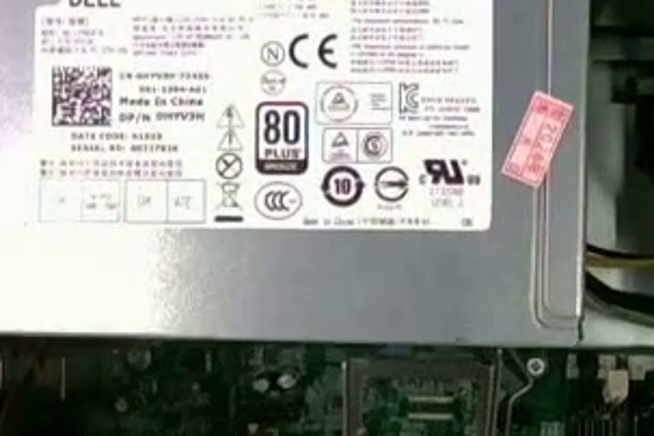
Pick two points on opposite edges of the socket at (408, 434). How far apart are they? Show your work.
True size: about 4.9 cm
Edges: (346, 434), (493, 434)
Apparent size = 493 - 346 = 147 px
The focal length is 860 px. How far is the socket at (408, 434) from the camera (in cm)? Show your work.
Depth = focal length * true size / apparent size = 860 * 4.9 / 147 = 28.7 cm
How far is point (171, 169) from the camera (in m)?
0.14
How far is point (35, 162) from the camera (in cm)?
14.4
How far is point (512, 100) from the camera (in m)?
0.14
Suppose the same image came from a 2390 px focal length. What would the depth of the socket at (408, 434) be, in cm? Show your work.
Depth = focal length * true size / apparent size = 2390 * 4.9 / 147 = 79.7 cm
